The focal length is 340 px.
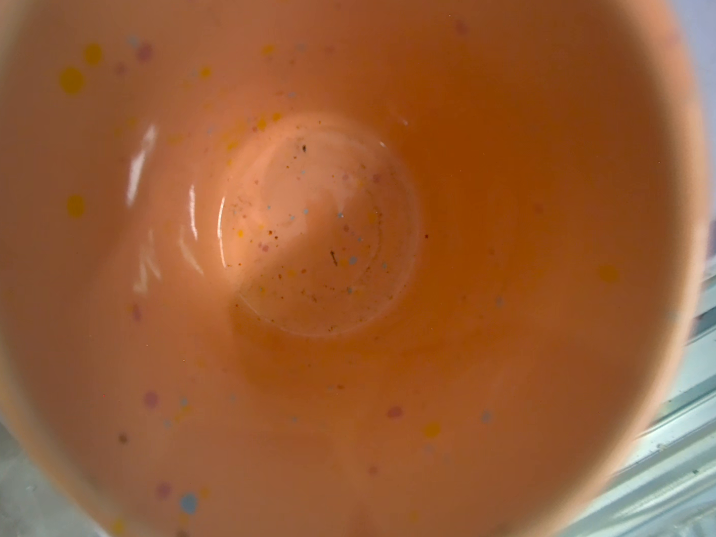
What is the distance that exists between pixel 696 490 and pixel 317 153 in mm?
236

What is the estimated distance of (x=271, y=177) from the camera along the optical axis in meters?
0.118

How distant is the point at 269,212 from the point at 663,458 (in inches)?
8.51

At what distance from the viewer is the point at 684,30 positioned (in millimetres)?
147

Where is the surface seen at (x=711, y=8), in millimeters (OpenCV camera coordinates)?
(130, -90, 149)

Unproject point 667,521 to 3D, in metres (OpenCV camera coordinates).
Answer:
(0.151, 0.118, 0.189)

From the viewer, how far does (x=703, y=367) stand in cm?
18.1

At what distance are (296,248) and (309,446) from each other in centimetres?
6.4

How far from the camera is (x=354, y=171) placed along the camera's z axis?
122 mm

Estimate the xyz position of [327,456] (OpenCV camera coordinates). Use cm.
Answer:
(-0.7, 4.0, 7.6)

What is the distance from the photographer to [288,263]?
0.122 meters

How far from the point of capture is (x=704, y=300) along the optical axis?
17.6 centimetres

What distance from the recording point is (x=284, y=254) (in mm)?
121

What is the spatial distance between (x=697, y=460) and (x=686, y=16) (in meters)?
0.183

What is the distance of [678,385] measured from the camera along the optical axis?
18.1 centimetres

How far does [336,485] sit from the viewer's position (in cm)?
6.9
